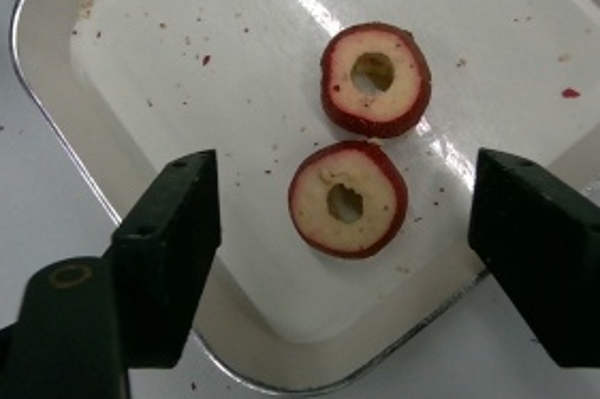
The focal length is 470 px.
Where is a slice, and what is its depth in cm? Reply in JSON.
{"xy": [346, 186], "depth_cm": 11.6}
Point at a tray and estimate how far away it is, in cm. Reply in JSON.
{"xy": [184, 7], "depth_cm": 15.0}
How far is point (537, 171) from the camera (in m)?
0.084
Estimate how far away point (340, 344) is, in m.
0.125
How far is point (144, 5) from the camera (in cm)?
15.3
